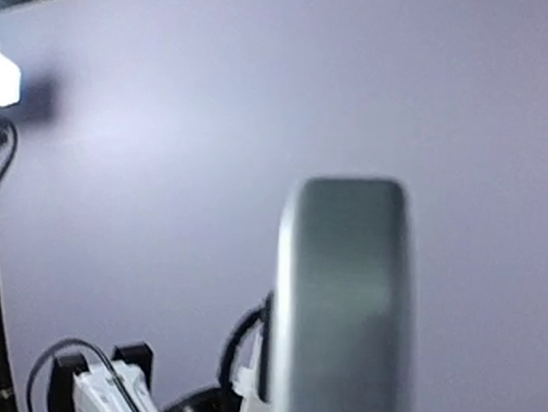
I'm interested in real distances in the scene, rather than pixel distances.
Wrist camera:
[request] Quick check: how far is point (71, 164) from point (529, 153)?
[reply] ~63.2 centimeters
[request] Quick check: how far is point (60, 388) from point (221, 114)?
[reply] ~40.7 centimeters
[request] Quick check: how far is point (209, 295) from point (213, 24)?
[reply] ~36.8 centimeters
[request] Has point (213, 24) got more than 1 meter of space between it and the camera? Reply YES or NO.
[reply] NO
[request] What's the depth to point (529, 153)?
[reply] Somewhere near 69.6 centimeters.
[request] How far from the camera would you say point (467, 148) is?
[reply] Depth: 70.1 centimeters.
